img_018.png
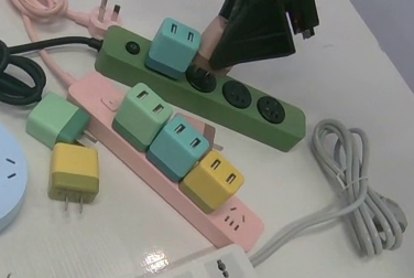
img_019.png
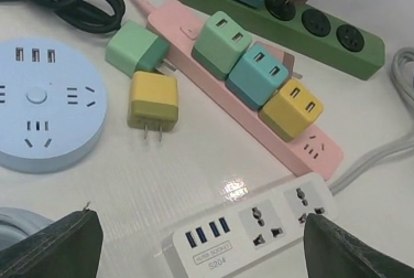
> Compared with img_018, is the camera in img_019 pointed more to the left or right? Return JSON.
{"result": "left"}
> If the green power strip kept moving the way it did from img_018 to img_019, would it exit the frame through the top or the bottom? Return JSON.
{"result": "the top"}
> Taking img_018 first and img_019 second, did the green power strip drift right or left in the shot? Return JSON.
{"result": "right"}
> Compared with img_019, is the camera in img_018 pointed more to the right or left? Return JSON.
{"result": "right"}
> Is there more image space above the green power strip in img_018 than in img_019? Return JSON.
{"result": "yes"}
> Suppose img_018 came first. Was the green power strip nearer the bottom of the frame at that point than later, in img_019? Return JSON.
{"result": "yes"}
